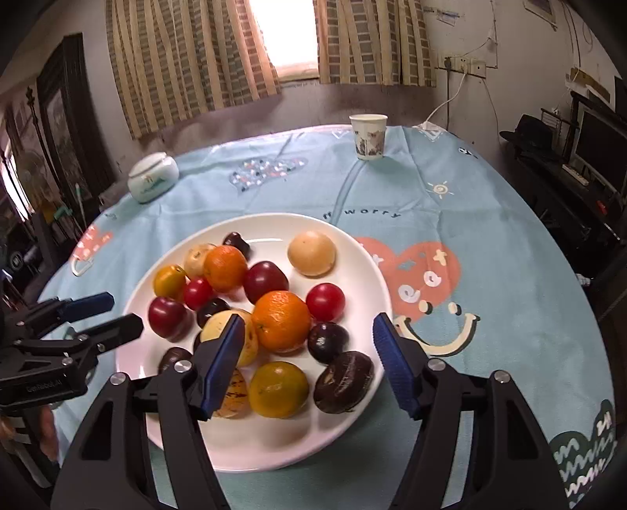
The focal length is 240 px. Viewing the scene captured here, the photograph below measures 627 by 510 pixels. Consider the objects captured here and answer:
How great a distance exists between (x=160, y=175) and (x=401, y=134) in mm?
561

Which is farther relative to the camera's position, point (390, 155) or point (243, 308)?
point (390, 155)

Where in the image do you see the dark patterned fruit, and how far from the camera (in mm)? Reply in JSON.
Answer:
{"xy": [344, 381], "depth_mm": 121}

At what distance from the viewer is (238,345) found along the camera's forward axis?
0.340ft

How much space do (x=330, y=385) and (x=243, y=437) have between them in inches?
3.22

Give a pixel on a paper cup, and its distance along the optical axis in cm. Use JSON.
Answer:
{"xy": [368, 136], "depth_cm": 39.0}

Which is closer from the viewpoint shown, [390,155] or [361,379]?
[361,379]

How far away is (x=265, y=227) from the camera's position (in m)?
0.27

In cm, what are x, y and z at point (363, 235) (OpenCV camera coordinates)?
(6.1, -2.4, 27.2)

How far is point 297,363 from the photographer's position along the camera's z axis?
17.0cm

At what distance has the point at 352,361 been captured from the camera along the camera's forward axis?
129 millimetres

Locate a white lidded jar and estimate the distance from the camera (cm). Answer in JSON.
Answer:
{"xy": [153, 177], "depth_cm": 43.7}

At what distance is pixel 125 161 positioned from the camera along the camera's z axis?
115.5cm

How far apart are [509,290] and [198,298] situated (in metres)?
0.30

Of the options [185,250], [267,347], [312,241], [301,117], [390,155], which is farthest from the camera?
[301,117]

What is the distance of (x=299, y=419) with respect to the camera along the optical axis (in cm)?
13.7

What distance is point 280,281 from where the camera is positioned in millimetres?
199

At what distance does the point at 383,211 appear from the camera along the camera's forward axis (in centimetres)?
29.9

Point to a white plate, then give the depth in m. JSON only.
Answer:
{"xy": [368, 275], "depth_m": 0.196}

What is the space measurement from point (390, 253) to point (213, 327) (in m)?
0.19

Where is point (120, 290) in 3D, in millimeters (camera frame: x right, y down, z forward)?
(-276, 49, 267)
